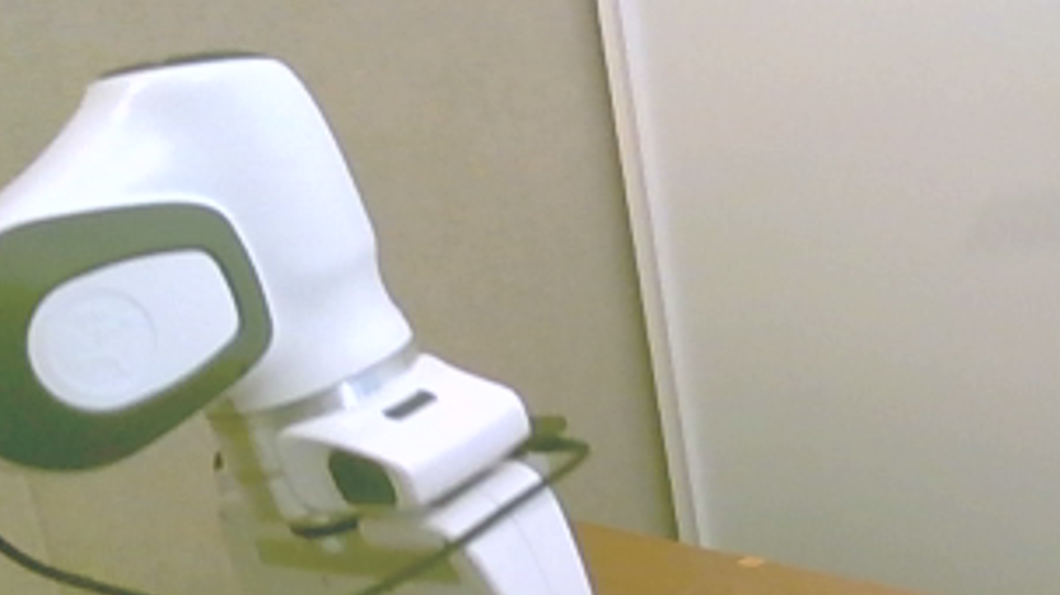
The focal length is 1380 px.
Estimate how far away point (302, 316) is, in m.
0.52
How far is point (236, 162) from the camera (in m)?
0.50
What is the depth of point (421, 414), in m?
0.53
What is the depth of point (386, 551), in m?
0.56
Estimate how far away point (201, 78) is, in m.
0.50
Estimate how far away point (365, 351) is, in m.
0.54
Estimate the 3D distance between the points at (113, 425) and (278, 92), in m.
0.14
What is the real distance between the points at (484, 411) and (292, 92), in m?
0.14
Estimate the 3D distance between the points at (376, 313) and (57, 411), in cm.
12.9
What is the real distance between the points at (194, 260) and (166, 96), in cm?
6.6
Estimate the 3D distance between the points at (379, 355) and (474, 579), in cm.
9.5
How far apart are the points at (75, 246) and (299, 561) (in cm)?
19.8
